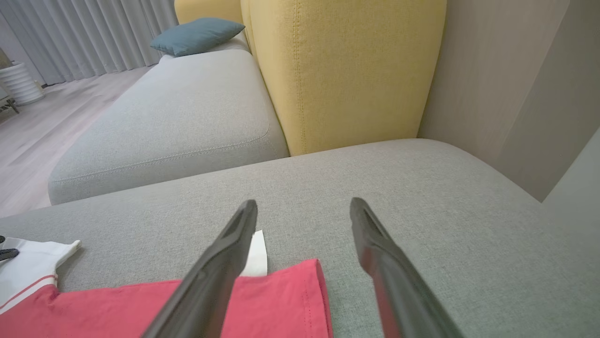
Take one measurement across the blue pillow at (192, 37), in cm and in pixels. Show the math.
Real size ≈ 51.5 cm
Edge pixels: (158, 49), (238, 23)
Apparent size = sqrt((238 - 158)^2 + (49 - 23)^2) = 84 px
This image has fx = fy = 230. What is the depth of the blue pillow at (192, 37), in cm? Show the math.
Depth = focal length * real size / apparent size = 230 * 51.5 / 84 = 141.0 cm
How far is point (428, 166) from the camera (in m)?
0.345
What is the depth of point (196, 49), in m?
1.314
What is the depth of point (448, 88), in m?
0.449
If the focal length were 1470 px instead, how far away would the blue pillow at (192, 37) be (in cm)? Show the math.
Depth = focal length * real size / apparent size = 1470 * 51.5 / 84 = 901.2 cm
